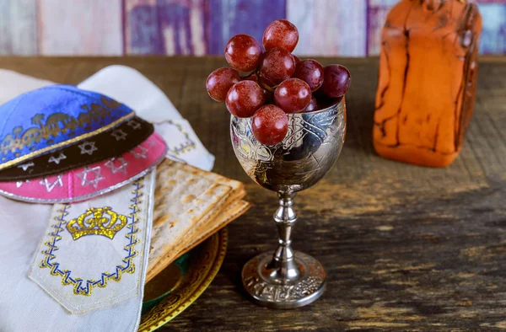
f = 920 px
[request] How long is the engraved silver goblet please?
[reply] roughly 0.131 m
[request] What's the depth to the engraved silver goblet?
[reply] roughly 0.621 m
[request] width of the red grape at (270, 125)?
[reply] roughly 0.023 m
